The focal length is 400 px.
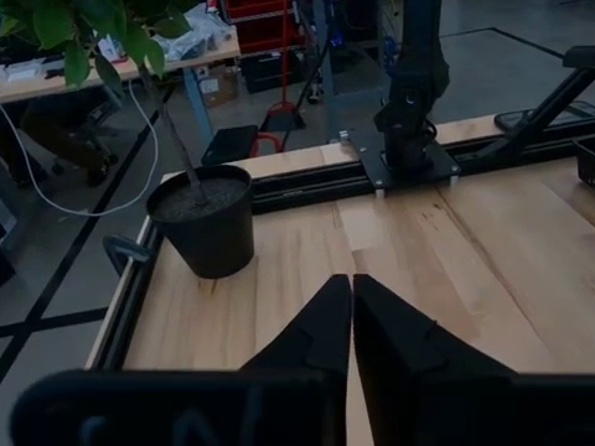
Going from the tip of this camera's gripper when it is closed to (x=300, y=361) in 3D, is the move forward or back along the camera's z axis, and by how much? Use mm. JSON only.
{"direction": "back", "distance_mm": 47}

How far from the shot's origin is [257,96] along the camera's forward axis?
3.643m

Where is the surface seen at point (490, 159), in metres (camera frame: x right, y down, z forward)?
(0.276, -0.091, 0.557)

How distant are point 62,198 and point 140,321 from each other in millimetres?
2641

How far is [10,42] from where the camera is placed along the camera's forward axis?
2172 millimetres

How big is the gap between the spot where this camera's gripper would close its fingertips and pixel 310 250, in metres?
0.386

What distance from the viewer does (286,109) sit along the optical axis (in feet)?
9.949

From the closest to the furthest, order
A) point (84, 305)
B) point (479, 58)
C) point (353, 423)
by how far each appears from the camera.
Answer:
point (353, 423) → point (84, 305) → point (479, 58)

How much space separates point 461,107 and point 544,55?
1.310m

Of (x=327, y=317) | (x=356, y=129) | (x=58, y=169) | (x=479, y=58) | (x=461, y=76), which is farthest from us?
(x=479, y=58)

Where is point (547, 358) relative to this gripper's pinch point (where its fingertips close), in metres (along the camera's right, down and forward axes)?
(0.194, 0.094, 0.214)

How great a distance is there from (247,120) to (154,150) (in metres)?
0.746

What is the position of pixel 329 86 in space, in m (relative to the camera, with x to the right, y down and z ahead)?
(0.181, -0.777, 2.275)

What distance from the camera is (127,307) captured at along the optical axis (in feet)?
1.456

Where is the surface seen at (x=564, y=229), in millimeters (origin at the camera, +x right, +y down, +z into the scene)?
(309, 8, 443)

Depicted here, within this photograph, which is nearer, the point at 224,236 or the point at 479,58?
the point at 224,236

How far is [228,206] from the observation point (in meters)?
0.426

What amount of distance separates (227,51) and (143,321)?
1666mm

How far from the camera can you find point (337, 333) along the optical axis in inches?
2.77

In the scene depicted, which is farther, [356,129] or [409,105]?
[356,129]

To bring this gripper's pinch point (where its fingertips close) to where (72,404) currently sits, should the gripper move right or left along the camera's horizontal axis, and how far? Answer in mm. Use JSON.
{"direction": "left", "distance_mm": 36}

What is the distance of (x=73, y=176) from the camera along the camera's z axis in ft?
9.708

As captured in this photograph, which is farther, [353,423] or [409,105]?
[409,105]

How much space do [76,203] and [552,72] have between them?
3.549 metres

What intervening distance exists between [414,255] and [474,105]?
8.691 feet

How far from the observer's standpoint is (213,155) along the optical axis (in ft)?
6.529

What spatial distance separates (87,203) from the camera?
2.602 m
